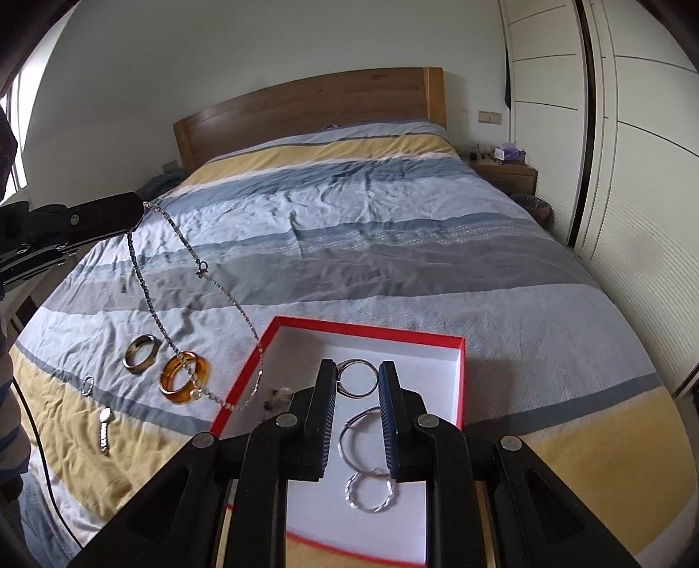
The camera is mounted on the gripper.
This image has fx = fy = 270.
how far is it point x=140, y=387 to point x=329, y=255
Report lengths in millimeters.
Somewhere around 375 mm.
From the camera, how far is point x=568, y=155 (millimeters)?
It's about 911 mm away.
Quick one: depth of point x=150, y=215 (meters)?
That's 1.106 m.
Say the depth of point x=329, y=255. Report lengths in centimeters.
Its depth is about 46.9 cm.
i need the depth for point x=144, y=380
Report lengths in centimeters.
Point x=144, y=380 sits about 29.3 cm away.
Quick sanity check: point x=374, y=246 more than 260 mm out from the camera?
yes
